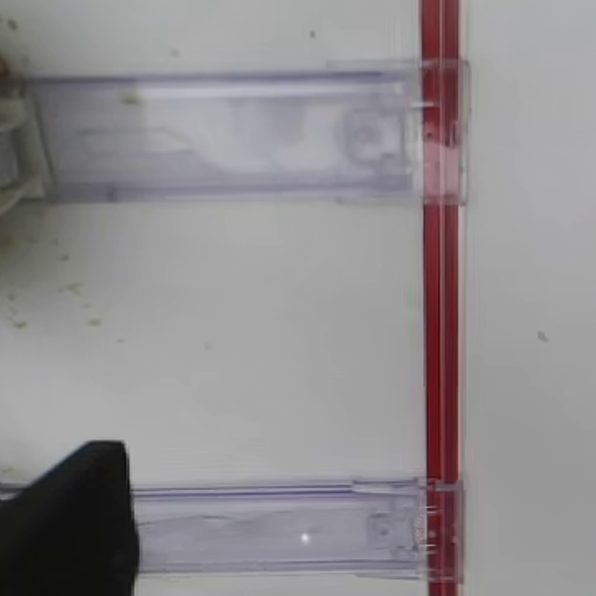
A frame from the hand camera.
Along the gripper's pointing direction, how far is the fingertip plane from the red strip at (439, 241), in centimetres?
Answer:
It's 12.2 centimetres.
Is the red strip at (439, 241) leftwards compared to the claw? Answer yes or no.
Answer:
No.
